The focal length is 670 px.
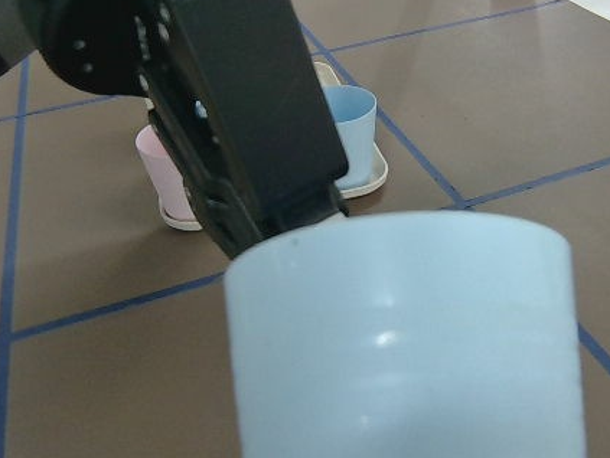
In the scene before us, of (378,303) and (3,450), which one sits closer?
(378,303)

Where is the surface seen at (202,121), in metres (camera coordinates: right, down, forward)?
(-0.032, -0.034, 0.212)

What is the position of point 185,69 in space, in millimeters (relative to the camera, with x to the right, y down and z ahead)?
(-34, -45, 190)

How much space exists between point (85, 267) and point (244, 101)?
1.514 feet

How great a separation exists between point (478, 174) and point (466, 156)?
0.117 ft

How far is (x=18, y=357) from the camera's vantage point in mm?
528

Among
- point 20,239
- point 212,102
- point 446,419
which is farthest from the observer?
point 20,239

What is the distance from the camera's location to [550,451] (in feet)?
0.41

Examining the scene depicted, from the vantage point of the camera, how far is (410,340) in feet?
0.40

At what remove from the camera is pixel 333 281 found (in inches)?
5.03

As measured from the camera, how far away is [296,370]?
0.430 feet

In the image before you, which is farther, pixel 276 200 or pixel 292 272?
pixel 276 200

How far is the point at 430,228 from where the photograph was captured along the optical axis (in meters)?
0.12

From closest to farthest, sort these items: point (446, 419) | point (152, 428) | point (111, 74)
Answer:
point (446, 419) < point (111, 74) < point (152, 428)

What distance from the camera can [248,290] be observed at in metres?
0.14

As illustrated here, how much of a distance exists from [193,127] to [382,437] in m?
0.12

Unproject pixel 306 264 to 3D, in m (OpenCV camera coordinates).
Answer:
(0.000, 0.007, 0.132)

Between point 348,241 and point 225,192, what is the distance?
9.2 cm

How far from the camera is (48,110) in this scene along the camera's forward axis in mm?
864

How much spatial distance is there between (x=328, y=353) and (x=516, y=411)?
0.04 metres

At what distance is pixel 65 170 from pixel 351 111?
0.32m

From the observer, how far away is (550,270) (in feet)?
0.44

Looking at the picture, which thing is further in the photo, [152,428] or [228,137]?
[152,428]
